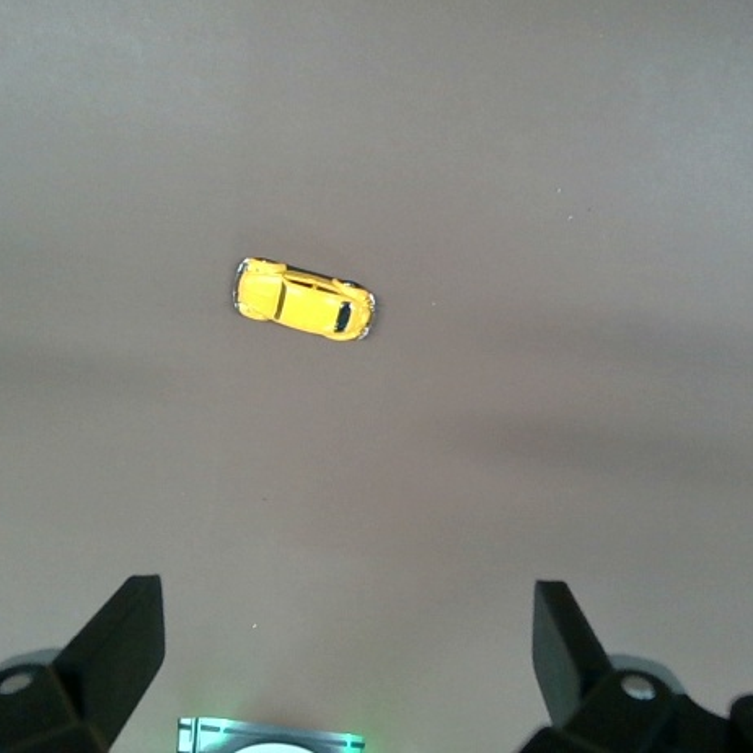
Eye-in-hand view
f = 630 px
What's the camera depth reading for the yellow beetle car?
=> 484 mm.
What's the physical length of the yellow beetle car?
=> 110 mm.
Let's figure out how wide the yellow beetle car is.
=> 45 mm.
